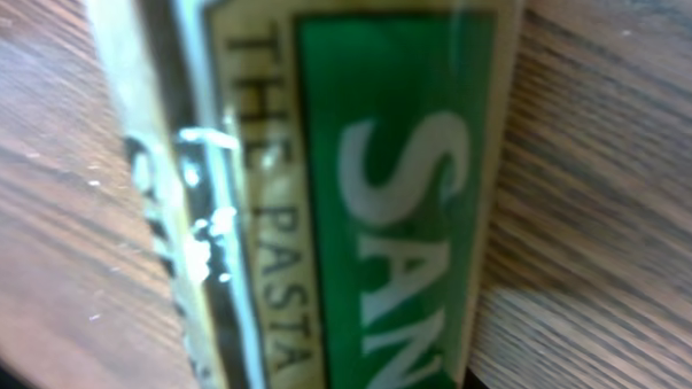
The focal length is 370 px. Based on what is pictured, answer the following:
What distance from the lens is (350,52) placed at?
47 millimetres

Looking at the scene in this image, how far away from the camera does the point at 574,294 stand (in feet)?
0.30

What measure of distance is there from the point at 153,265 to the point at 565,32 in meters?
0.15

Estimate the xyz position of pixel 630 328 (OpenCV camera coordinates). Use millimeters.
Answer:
(69, 33, 89)

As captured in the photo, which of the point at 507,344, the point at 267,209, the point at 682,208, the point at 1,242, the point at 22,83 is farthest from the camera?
the point at 1,242

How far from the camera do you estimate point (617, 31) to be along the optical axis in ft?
0.22

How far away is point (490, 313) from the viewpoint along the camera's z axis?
0.10 meters

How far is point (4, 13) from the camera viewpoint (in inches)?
4.86

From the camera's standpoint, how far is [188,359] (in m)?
0.17

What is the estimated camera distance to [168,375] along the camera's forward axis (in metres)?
0.18

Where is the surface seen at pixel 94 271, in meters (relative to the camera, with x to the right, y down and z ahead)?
(-0.113, 0.035, 0.167)

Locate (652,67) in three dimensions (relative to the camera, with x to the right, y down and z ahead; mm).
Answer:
(57, -24, 68)

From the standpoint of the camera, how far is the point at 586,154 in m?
0.08

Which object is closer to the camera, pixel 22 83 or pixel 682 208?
pixel 682 208

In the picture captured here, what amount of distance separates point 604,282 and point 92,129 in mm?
163

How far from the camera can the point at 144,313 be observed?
0.544ft

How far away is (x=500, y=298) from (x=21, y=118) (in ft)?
0.60

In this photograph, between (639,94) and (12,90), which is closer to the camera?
(639,94)

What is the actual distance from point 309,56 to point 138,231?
0.418 ft

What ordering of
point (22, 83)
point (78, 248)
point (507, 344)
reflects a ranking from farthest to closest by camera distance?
1. point (78, 248)
2. point (22, 83)
3. point (507, 344)

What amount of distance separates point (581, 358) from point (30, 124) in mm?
201

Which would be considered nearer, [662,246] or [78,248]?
[662,246]

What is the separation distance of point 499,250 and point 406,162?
0.176ft
